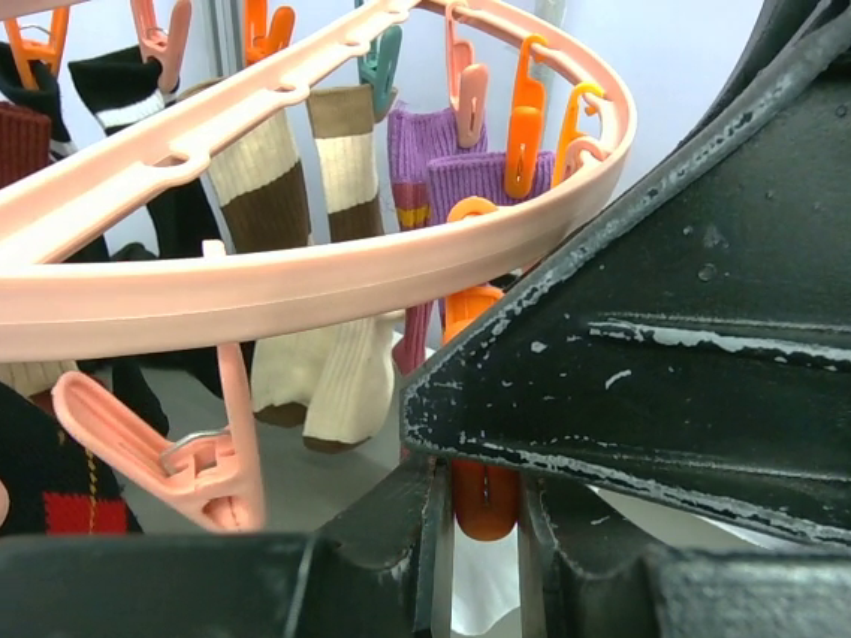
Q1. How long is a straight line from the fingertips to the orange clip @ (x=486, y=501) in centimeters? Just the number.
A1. 3.7

